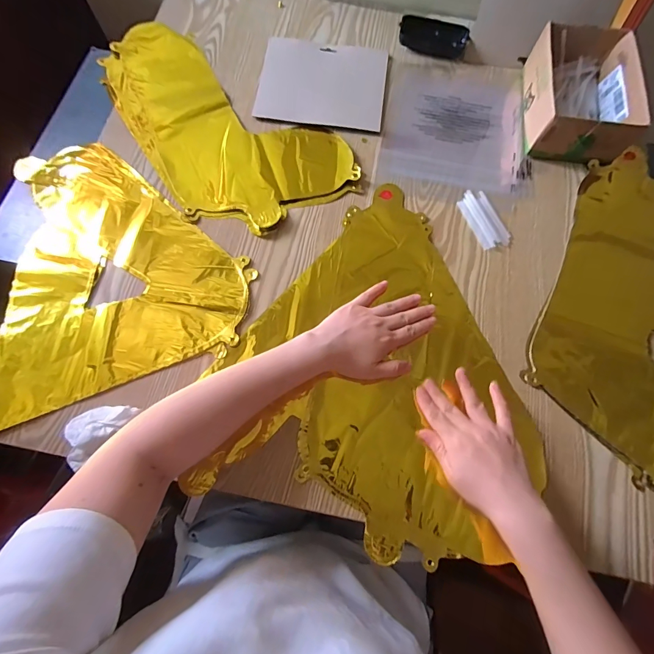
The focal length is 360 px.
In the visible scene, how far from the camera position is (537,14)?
551mm

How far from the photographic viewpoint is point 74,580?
22.3 cm

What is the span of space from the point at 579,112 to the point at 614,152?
85mm

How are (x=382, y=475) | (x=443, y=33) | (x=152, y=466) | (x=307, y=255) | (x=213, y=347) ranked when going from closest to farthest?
(x=152, y=466), (x=382, y=475), (x=213, y=347), (x=307, y=255), (x=443, y=33)

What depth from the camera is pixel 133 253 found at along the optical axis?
47.5 centimetres

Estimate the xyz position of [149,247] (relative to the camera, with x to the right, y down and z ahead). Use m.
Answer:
(-0.236, -0.106, 0.477)

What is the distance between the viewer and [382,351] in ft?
1.357

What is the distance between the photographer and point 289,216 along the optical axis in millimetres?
497

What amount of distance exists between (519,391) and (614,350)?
5.35 inches

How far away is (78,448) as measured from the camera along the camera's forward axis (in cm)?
38.2

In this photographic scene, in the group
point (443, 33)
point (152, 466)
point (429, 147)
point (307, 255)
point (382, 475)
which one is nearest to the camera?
point (152, 466)

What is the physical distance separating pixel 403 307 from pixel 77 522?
14.42 inches

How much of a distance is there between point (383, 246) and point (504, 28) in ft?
1.403

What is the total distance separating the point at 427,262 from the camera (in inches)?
18.57

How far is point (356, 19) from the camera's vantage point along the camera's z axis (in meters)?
0.631

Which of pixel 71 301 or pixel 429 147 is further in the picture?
pixel 429 147

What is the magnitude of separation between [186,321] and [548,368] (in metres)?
0.441

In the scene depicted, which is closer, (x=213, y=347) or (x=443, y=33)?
(x=213, y=347)

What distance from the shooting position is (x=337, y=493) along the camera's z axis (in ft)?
1.272

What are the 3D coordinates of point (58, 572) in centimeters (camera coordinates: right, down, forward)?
(-16.5, 15.0, 22.0)

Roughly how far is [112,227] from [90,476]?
0.334 metres

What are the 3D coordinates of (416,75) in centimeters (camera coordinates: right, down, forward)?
(14.7, -41.4, 59.2)

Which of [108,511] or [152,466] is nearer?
[108,511]
